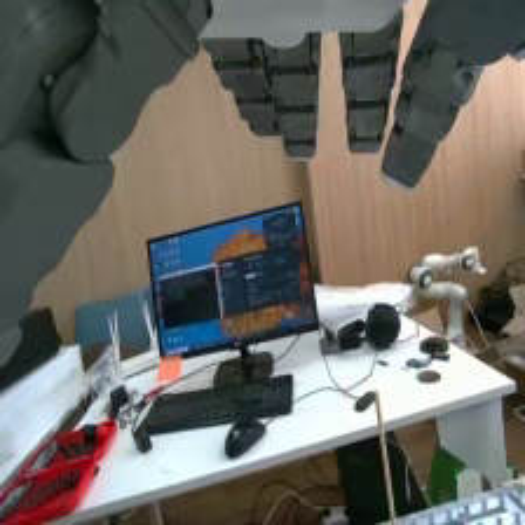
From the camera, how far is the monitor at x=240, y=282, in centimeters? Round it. 108 cm.
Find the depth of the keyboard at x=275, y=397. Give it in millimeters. 893 mm.
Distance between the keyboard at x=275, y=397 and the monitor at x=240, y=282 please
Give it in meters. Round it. 0.32 m.
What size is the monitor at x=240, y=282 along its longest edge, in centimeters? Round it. 53 cm.
